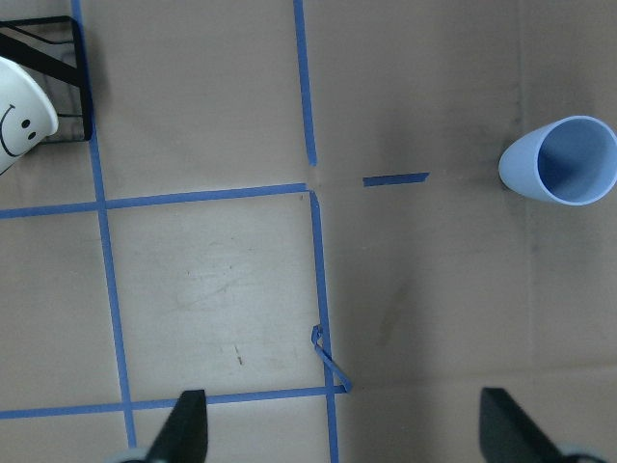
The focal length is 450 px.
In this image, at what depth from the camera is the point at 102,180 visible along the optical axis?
0.50m

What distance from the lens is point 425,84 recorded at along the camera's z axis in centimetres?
48.5

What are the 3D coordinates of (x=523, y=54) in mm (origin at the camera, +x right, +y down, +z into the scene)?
(229, -191, 482)

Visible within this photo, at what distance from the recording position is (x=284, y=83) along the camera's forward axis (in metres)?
0.48

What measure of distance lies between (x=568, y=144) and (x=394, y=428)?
0.37 metres

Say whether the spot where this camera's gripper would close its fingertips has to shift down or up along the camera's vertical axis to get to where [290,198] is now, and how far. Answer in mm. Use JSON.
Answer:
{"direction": "up", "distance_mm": 95}

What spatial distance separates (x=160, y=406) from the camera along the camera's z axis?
1.721 ft

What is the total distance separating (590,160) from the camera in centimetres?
42.6

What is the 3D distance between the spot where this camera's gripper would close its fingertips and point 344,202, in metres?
0.35

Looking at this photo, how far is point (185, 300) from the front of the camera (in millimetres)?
511

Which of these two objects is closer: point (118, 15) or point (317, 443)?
point (118, 15)

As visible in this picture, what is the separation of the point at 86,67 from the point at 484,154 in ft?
1.46

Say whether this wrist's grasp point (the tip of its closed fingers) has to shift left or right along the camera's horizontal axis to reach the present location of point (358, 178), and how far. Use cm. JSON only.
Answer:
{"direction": "right", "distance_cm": 3.9}

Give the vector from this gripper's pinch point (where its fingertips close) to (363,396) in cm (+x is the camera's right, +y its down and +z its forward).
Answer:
(4.8, 13.6, 36.3)

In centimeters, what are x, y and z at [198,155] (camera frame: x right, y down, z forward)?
(-12.7, -8.3, 49.4)

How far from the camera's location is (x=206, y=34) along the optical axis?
1.573ft

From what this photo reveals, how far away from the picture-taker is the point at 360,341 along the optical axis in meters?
0.52

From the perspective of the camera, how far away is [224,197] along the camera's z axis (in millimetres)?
498

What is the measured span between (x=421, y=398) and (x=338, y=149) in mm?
306

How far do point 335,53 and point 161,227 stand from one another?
271 mm

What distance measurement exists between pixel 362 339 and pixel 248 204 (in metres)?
0.20

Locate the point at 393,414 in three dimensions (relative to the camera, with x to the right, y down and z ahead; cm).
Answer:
(9.6, 21.6, 52.6)

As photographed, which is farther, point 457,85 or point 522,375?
point 522,375

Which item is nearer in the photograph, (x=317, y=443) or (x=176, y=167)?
(x=176, y=167)

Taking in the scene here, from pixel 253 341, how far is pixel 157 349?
11.1cm
